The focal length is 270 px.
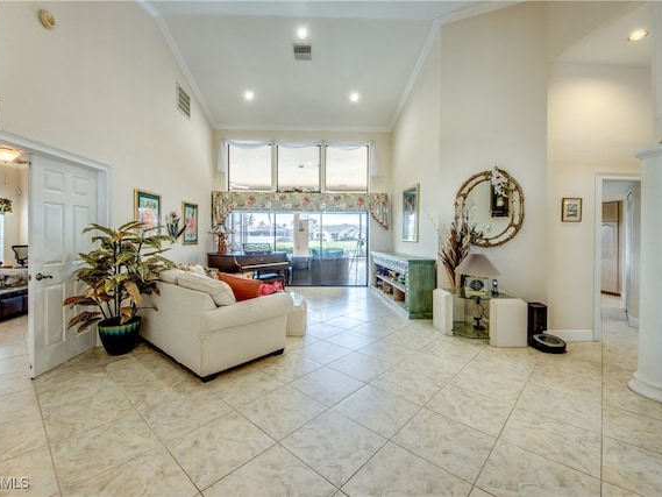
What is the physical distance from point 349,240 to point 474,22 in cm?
448

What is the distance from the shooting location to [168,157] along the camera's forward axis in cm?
416

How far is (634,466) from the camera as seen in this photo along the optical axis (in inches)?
62.9

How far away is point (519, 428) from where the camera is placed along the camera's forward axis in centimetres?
187

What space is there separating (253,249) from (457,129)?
4.62 m

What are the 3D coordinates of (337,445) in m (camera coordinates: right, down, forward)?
(0.04, 1.23, 1.68)

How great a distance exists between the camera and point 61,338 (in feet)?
8.69

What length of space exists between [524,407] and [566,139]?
3.38 m

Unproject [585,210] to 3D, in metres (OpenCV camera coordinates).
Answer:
(3.28, -0.50, 3.61)

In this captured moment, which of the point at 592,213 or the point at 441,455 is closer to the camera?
the point at 441,455

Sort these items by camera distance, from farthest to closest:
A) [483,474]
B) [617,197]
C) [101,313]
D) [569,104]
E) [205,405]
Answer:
[617,197] > [569,104] > [101,313] > [205,405] > [483,474]

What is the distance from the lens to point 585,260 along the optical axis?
363 centimetres

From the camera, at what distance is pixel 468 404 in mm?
2140

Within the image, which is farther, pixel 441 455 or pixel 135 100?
pixel 135 100

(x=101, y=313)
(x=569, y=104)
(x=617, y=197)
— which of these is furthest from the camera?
(x=617, y=197)

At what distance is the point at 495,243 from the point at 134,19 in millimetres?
5485

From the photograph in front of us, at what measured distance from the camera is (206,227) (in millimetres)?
5872

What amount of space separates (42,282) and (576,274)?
607 centimetres

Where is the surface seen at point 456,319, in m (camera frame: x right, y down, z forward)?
(1.79, 1.01, 3.92)

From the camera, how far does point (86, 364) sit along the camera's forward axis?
2.64m

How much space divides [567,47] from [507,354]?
3.71 m

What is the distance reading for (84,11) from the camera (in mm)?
2646

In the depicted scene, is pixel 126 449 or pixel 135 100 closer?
pixel 126 449
